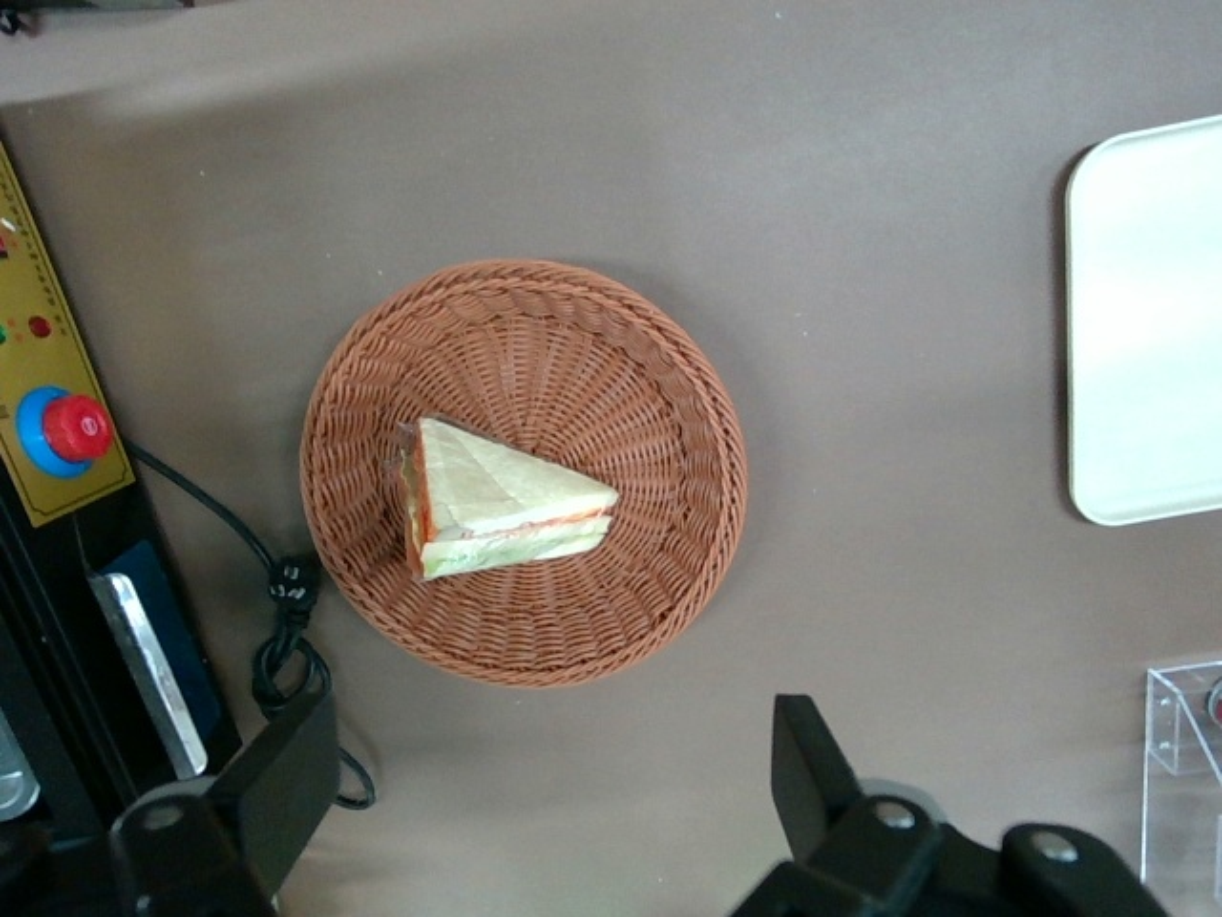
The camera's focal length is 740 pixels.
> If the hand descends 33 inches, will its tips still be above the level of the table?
No
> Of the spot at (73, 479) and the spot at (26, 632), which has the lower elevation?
The spot at (73, 479)
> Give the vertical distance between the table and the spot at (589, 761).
Around 0.0 inches
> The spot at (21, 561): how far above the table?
Around 5.3 inches
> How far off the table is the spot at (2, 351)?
Around 3.4 inches
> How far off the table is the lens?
Around 20.2 inches
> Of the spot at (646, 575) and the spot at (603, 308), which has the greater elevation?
The spot at (603, 308)
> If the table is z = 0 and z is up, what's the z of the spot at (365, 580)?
Around 1.8 inches
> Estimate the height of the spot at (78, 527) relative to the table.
Around 3.3 inches
